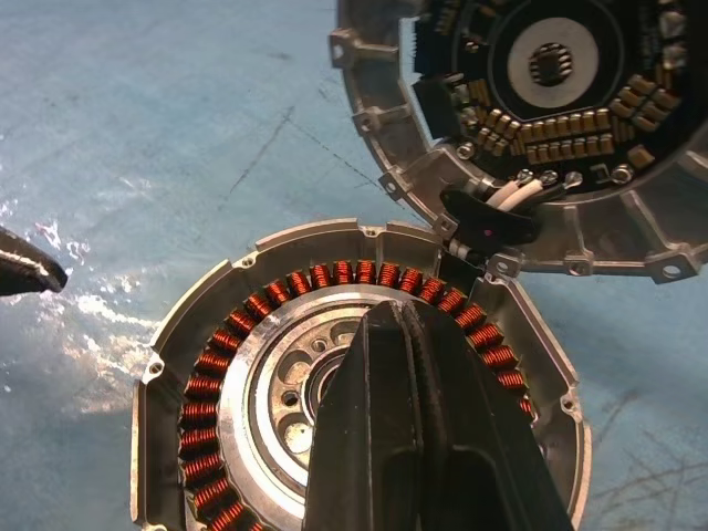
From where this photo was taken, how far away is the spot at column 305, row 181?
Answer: Approximately 7 inches.
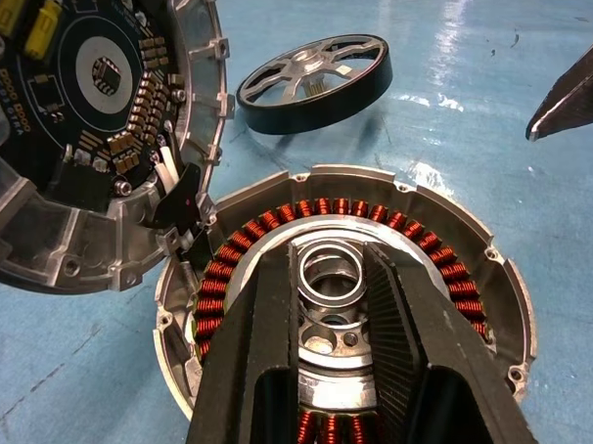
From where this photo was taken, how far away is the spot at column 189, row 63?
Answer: Approximately 4 inches.
